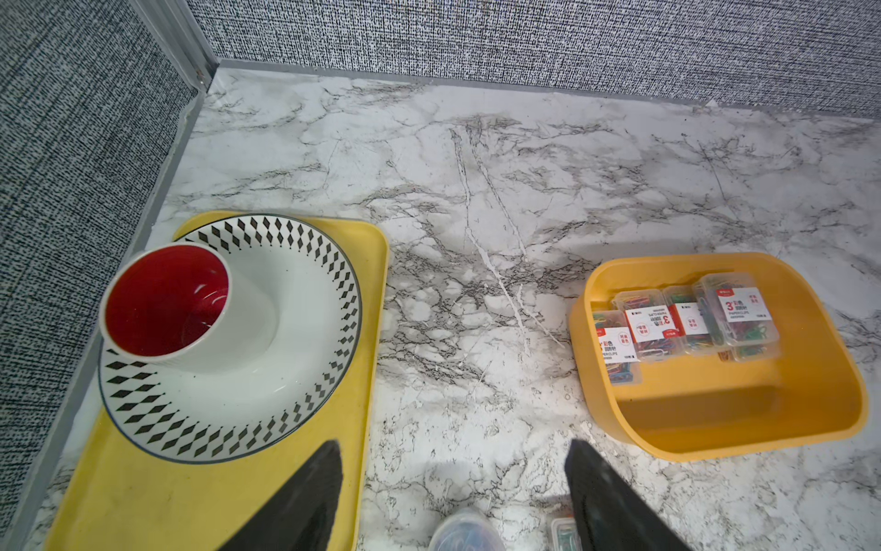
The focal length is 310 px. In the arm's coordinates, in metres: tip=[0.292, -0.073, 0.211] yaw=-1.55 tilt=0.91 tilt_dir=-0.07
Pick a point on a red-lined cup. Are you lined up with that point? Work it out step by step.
Red-lined cup: at (167, 300)
Going straight down, the gripper lands at: (425, 440)
Offset right in the image ~ -0.208 m
Offset up in the image ~ 0.095 m
Image right, in the arm's axes = (cos(yaw), sin(yaw)) = (cos(-1.55), sin(-1.55)) = (0.021, -1.000)
Image up, in the arm's axes = (-sin(yaw), cos(yaw)) = (1.000, 0.021)
Move = offset right * image right + offset up * image up = -0.208 * (0.021, -1.000) + 0.095 * (1.000, 0.021) = (0.091, 0.210) m
Target = tip + move = (0.292, -0.073) + (0.091, 0.210) = (0.383, 0.137) m
Length of the move = sqrt(0.091**2 + 0.210**2) = 0.229 m
Lined up (within 0.02 m)? 0.229 >= 0.02, so no
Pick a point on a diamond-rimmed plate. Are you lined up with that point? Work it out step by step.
Diamond-rimmed plate: at (285, 380)
Going straight down, the gripper lands at: (425, 440)
Offset right in the image ~ -0.126 m
Offset up in the image ~ 0.046 m
Image right, in the arm's axes = (cos(yaw), sin(yaw)) = (cos(-1.55), sin(-1.55)) = (0.021, -1.000)
Image up, in the arm's axes = (-sin(yaw), cos(yaw)) = (1.000, 0.021)
Move = offset right * image right + offset up * image up = -0.126 * (0.021, -1.000) + 0.046 * (1.000, 0.021) = (0.043, 0.127) m
Target = tip + move = (0.292, -0.073) + (0.043, 0.127) = (0.335, 0.054) m
Length of the move = sqrt(0.043**2 + 0.127**2) = 0.134 m
Lined up (within 0.02 m)? 0.134 >= 0.02, so no
